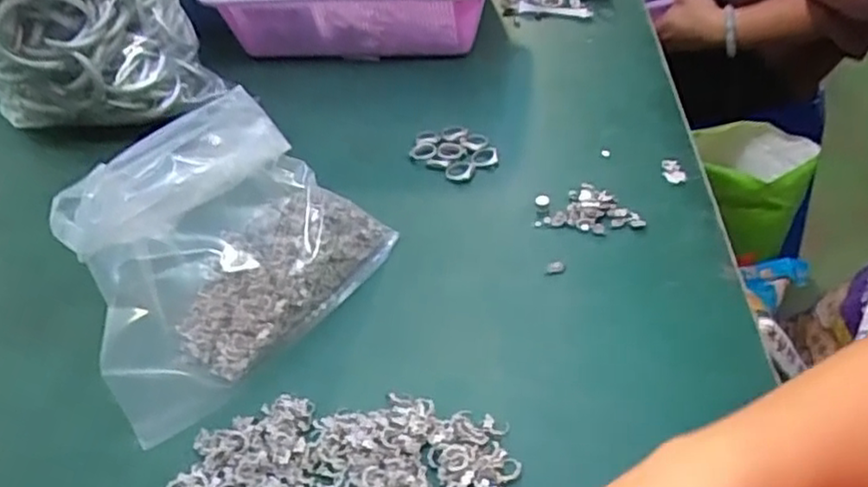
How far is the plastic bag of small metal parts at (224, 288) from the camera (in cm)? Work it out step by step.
Endpoints: (127, 418), (396, 231)
Physical span ~ 19.9 cm
Span in the image = sqrt((396 - 127)**2 + (418 - 231)**2) = 328 px
Focal length ~ 690 px
Depth = focal length * physical span / span in the image = 690 * 19.9 / 328 = 41.9 cm
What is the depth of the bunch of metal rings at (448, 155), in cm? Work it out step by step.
Endpoints: (421, 132), (494, 167)
Physical span ~ 6.7 cm
Span in the image = sqrt((494 - 421)**2 + (167 - 132)**2) = 81 px
Depth = focal length * physical span / span in the image = 690 * 6.7 / 81 = 57.1 cm
